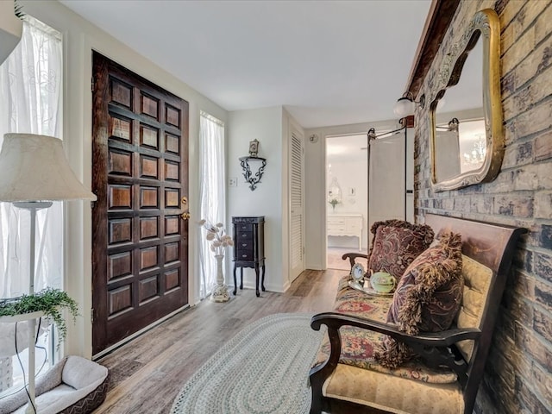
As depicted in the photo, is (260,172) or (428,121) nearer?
(428,121)

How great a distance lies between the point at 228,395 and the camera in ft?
4.99

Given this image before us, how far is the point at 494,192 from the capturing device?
111 cm

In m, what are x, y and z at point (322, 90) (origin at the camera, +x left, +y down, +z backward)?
(-0.51, -1.29, -2.95)

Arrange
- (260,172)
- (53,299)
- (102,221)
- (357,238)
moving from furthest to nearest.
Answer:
(357,238), (260,172), (102,221), (53,299)

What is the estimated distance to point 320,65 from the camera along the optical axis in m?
2.42

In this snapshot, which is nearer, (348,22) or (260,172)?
(348,22)

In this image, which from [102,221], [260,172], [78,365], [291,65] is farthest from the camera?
[260,172]

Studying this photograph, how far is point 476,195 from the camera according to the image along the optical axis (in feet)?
4.29

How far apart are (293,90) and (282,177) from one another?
1042 mm

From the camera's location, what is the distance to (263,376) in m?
1.69

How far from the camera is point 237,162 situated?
362 cm

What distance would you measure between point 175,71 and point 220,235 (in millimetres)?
1828

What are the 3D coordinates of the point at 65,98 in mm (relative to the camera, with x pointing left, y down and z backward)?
(1383, -710, -1748)

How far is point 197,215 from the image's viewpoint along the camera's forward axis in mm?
3049

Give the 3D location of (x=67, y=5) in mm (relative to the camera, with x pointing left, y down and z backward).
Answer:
(1349, -1305, -1727)

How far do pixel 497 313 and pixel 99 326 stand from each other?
234 cm

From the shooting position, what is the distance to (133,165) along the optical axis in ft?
7.28

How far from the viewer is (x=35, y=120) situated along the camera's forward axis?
5.26ft

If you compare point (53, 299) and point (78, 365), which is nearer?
point (53, 299)

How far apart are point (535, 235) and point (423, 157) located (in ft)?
6.10

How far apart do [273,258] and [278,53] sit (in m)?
2.32

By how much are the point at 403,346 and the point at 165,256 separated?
2.20 metres
